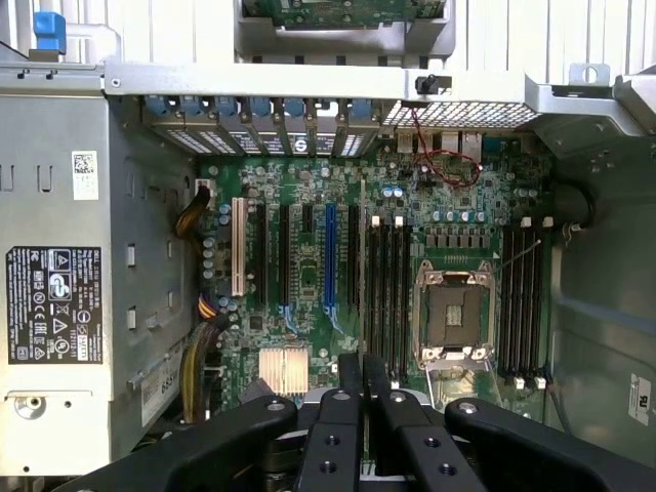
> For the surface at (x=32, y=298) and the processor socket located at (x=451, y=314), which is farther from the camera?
The processor socket located at (x=451, y=314).
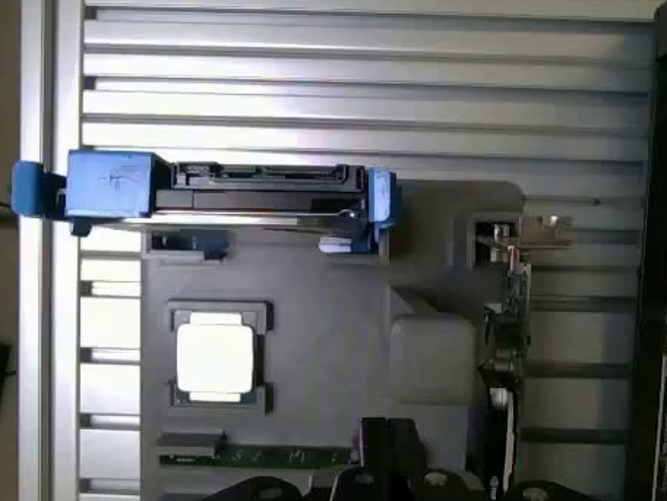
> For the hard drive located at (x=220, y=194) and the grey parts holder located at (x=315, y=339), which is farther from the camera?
The grey parts holder.
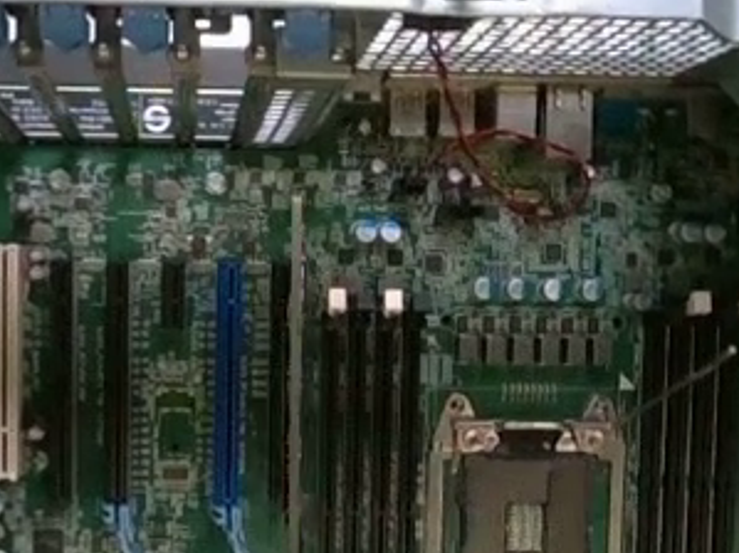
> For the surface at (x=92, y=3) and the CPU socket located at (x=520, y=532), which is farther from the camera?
The CPU socket located at (x=520, y=532).
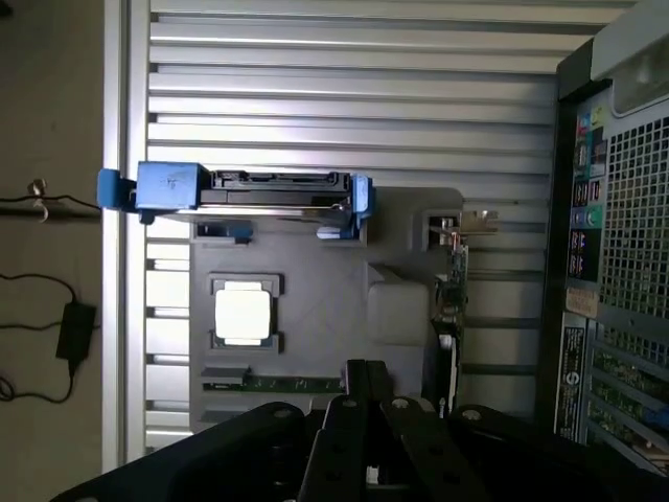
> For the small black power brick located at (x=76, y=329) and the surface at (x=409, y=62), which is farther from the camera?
The small black power brick located at (x=76, y=329).
